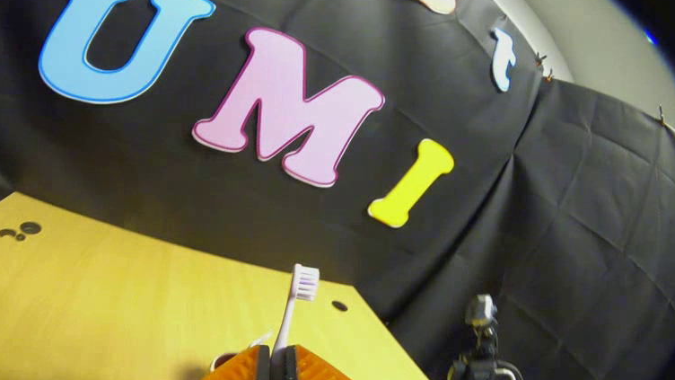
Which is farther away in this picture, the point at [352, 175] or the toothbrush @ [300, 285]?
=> The point at [352, 175].
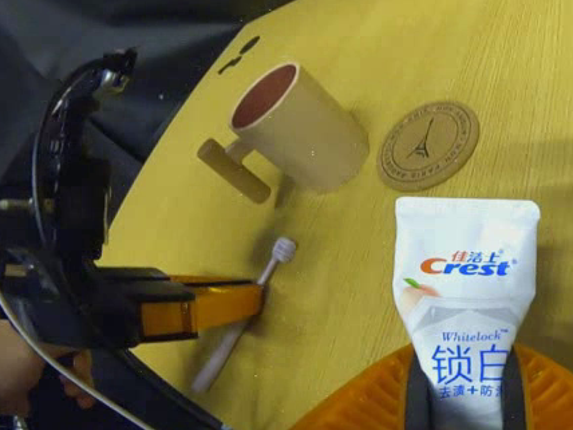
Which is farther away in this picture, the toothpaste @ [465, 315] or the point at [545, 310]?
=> The point at [545, 310].
